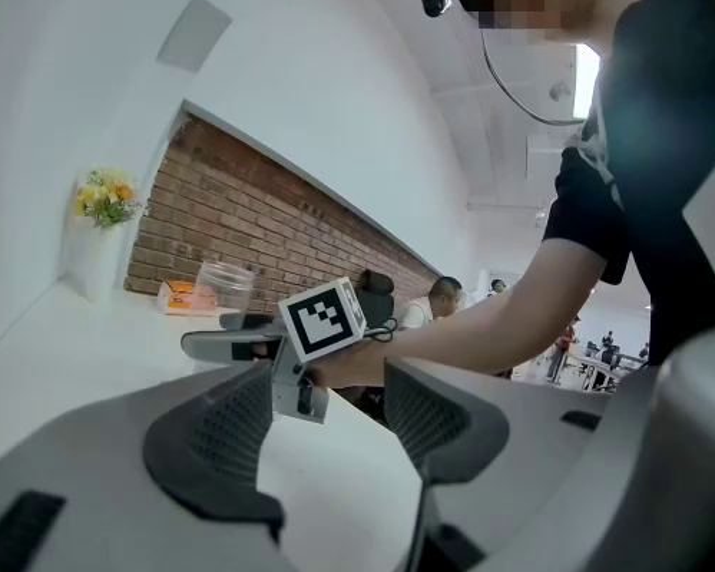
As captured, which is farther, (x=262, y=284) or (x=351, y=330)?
(x=262, y=284)

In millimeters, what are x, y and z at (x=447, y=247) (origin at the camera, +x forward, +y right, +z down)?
(2834, 1229, -503)

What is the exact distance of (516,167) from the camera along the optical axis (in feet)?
8.278

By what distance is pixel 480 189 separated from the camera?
10.526 feet

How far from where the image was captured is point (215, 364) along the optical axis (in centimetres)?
19.1

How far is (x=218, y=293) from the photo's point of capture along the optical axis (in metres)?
0.206

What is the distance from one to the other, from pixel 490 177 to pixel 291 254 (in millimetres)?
3270

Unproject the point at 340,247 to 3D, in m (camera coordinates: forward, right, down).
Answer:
(1.377, -0.109, -0.250)

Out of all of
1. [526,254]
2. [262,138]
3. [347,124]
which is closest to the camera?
[262,138]

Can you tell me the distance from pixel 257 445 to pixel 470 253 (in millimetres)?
4850

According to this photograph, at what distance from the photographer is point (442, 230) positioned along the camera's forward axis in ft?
8.218

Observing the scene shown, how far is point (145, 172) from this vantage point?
1.263 feet

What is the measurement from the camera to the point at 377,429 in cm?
36.8

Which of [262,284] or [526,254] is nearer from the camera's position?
[262,284]

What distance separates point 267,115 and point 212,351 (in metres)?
0.901

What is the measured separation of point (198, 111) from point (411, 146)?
62.26 inches

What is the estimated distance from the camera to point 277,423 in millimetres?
287

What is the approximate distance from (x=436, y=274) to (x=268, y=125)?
277.3 centimetres

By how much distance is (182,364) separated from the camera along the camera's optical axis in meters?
0.309

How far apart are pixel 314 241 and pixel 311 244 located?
2.8cm

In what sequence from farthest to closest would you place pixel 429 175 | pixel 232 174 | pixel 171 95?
1. pixel 429 175
2. pixel 232 174
3. pixel 171 95

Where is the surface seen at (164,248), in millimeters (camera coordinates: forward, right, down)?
(621, -726, -125)

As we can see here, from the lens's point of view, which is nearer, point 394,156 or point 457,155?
point 394,156
